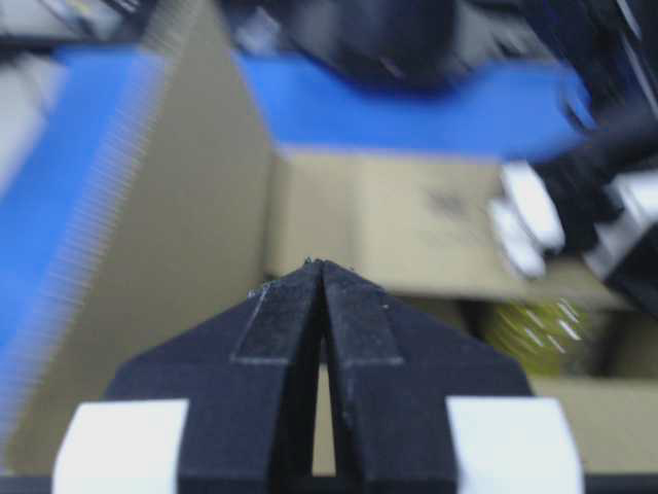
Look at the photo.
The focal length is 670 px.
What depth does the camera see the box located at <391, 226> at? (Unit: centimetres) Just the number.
31.4
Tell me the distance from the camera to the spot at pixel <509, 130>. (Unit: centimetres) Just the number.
62.4
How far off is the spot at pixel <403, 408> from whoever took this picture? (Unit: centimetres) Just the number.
8.4
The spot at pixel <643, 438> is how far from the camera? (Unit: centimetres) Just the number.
23.5
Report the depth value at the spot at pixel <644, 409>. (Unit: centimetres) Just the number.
24.4
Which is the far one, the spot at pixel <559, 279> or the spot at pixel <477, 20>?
spot at pixel <477, 20>
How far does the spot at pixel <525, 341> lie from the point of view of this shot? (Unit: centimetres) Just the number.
32.3
